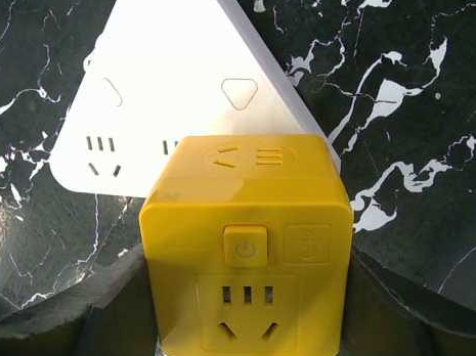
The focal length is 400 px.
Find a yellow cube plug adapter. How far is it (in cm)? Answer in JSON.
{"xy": [246, 217], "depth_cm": 10.7}
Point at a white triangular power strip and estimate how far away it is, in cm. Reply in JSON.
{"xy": [182, 67], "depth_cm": 17.4}
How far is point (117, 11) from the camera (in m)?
0.17
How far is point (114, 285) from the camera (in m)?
0.10
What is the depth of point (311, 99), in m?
0.21
